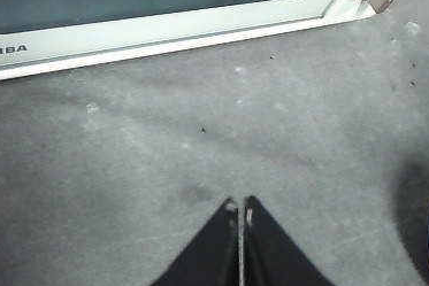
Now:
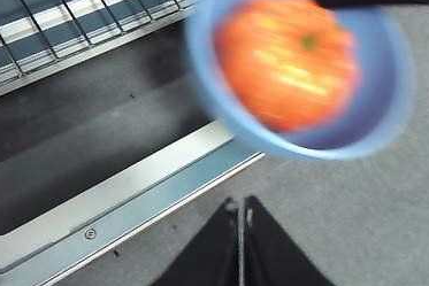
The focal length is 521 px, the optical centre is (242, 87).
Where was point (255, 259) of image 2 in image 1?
on the gripper
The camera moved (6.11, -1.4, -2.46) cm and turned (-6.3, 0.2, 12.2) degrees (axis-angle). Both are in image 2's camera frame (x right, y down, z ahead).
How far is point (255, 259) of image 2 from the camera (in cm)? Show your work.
Match in image 1: it moves with the camera, so can't triangulate
Depth ≈ 9.3 cm
